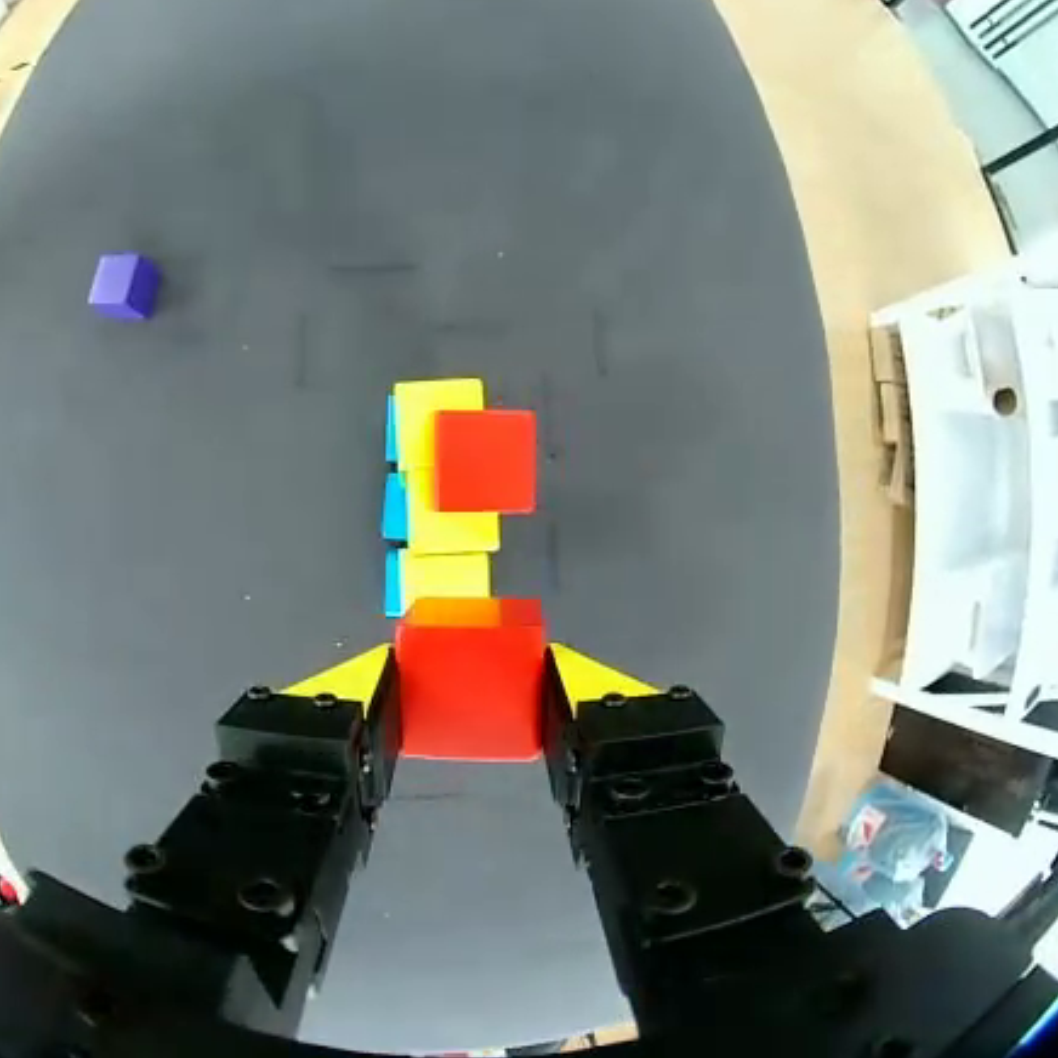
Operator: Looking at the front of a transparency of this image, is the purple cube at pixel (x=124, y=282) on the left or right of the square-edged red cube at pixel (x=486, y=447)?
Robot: left
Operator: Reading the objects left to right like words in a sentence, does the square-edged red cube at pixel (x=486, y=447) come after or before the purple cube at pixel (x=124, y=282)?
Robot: after
